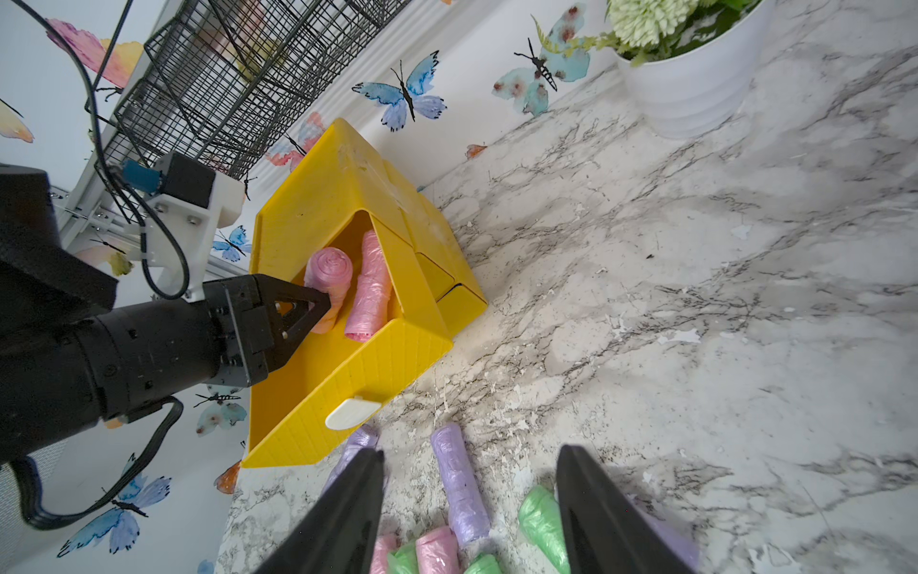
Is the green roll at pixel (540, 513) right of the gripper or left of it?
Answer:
Hmm, right.
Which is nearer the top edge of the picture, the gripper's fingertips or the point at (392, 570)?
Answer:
The gripper's fingertips are closer to the top edge than the point at (392, 570).
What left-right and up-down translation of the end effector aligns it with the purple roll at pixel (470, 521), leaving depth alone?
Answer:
Jog 0.7 cm to the right and 24.7 cm down.
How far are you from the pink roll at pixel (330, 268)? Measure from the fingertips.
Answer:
That's about 23.6 cm.
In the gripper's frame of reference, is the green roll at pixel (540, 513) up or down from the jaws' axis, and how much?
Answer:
A correction of 20.6 cm down.
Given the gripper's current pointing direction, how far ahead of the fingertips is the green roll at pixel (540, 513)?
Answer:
10.8 cm.
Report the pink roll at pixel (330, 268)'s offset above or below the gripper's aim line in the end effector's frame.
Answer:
The gripper's vertical error to the pink roll at pixel (330, 268), expressed in its own frame, is 2.8 cm down.
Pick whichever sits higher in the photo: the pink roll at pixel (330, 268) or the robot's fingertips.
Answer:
The pink roll at pixel (330, 268) is higher in the photo.
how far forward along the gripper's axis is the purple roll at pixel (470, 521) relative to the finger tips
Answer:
That'd be 12.4 cm.
